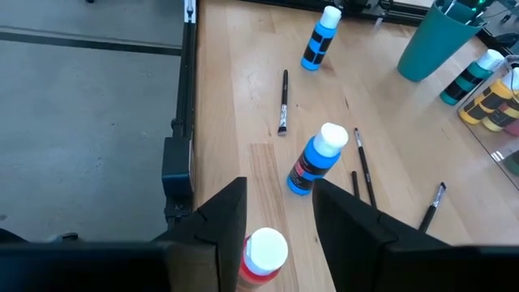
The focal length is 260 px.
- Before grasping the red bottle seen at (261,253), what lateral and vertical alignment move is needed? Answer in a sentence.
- It needs 0.9 cm to the left and 6.8 cm down.
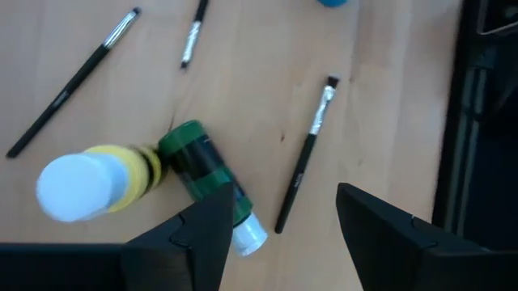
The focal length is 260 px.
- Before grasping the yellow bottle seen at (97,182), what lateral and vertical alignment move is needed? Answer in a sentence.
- It needs 7.5 cm to the left and 0.7 cm up.
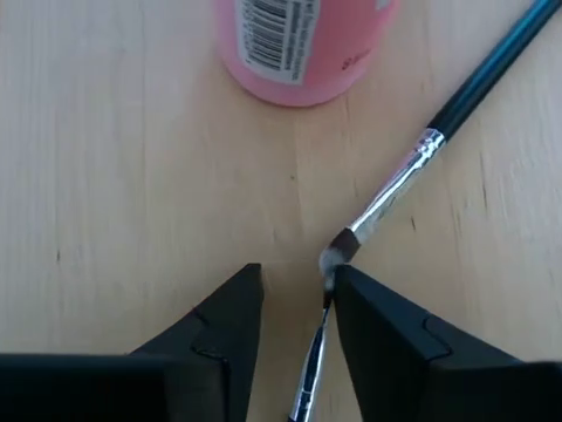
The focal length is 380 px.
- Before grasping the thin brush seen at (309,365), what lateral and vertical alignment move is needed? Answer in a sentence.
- It needs 0.2 cm to the right and 1.3 cm down.
